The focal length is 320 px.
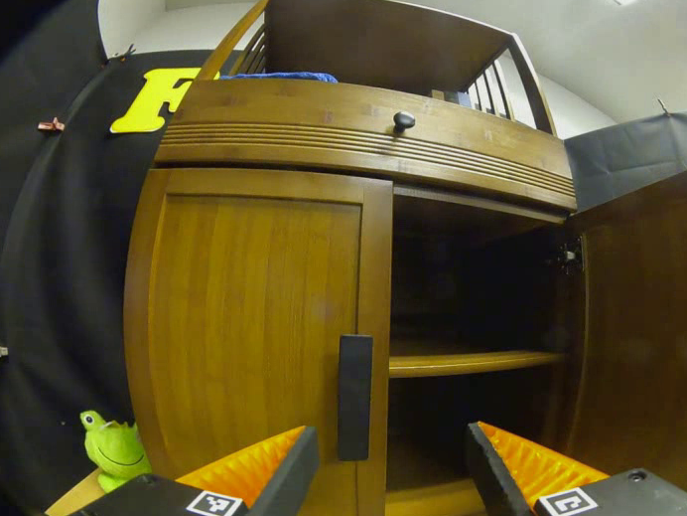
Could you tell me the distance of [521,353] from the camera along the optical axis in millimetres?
385

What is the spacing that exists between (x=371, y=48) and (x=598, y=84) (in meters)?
2.67

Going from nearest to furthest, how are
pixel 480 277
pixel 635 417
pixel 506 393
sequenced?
pixel 635 417 < pixel 506 393 < pixel 480 277

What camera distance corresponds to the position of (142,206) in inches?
11.75

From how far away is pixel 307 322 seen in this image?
30.8 cm

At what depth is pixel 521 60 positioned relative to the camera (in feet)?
1.72

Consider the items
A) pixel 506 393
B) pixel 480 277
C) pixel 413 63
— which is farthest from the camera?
pixel 413 63

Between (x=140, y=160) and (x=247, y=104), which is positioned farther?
(x=140, y=160)

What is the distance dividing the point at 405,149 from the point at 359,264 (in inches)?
6.66

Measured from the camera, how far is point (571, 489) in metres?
0.05

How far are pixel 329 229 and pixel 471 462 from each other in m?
0.27

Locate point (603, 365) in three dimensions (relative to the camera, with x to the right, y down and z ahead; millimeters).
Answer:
(335, 155, 289)

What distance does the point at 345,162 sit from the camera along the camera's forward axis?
33.8cm

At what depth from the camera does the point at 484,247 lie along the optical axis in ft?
2.00

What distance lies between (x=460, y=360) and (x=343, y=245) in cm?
21.3

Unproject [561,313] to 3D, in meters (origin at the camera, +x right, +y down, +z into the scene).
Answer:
(0.322, 0.090, 0.385)

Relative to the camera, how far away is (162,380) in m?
0.27

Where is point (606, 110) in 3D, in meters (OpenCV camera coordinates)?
(2.506, -1.775, 2.022)

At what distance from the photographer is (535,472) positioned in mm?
72

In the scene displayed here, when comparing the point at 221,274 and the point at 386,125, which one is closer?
the point at 221,274

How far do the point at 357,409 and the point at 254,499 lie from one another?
0.22 m

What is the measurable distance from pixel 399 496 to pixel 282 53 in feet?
3.83
